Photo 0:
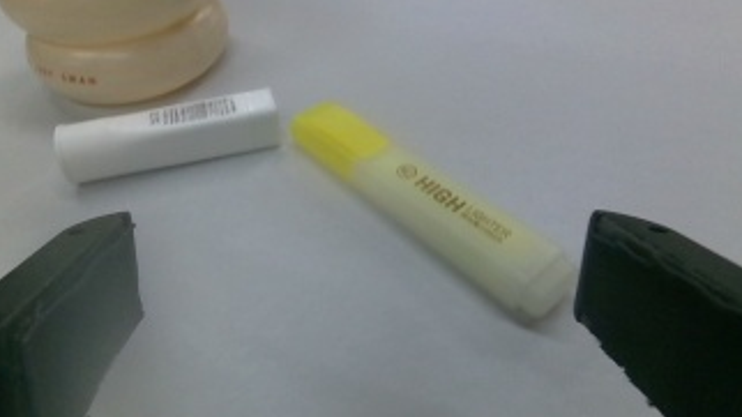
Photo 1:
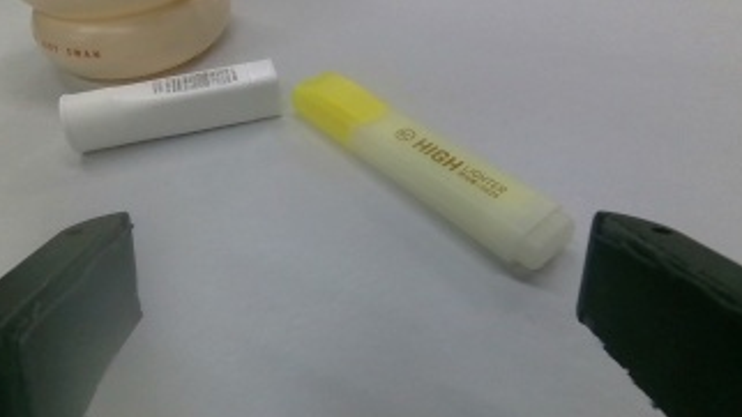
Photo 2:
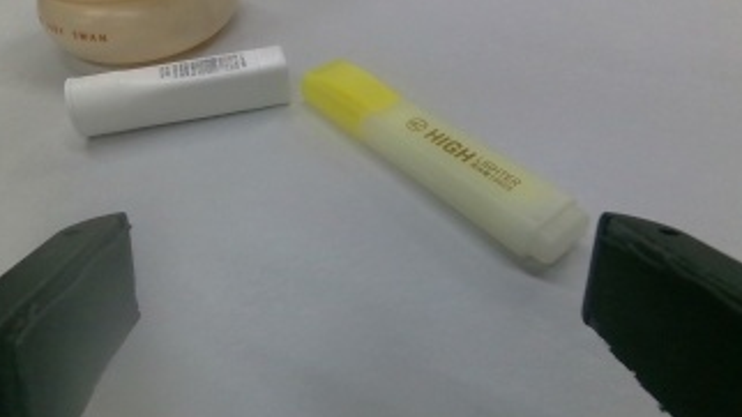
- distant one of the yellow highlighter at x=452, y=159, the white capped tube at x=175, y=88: white capped tube
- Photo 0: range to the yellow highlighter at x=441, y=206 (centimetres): 16.6
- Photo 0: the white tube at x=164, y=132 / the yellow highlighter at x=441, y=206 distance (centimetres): 10.9
